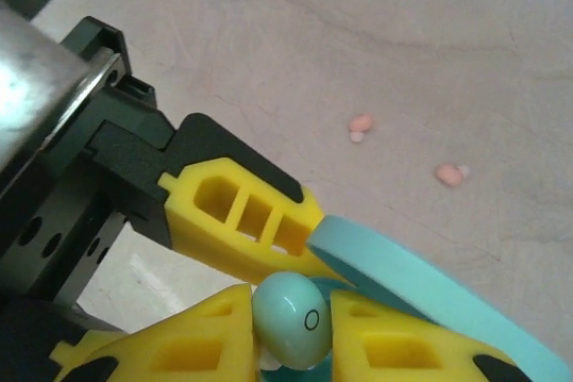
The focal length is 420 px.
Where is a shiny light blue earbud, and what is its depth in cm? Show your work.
Location: (292, 316)
Endpoints: (291, 272), (291, 368)
Apparent size = 368 − 272 = 96 px
Physical size ≈ 1.9 cm
Depth = focal length × physical size / apparent size = 420 × 1.9 / 96 = 8.3 cm
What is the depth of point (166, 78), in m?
0.413
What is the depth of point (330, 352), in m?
0.093
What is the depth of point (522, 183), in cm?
35.5
